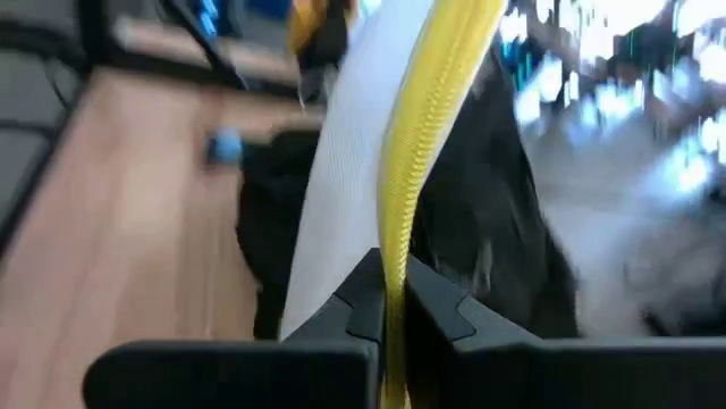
From where this photo was taken, how far away is pixel (32,149)? A rough figure will do. about 47 centimetres
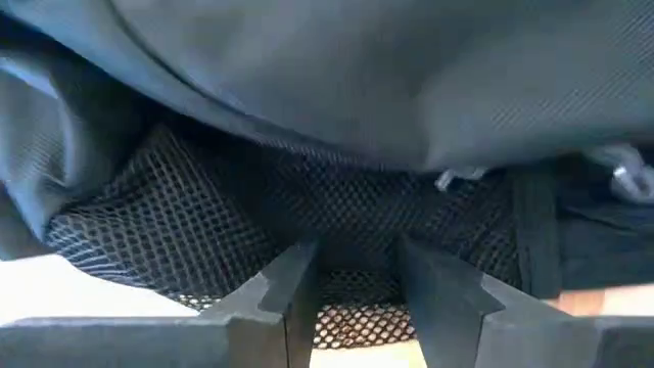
From where this photo was taken, how far away is pixel (524,314)? A rough figure will do. about 6 centimetres
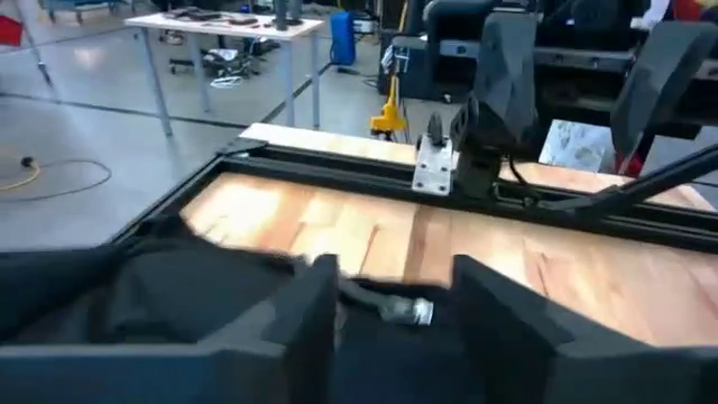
From where this photo was taken, how far away is pixel (394,186)? A rough figure will do. about 51 centimetres
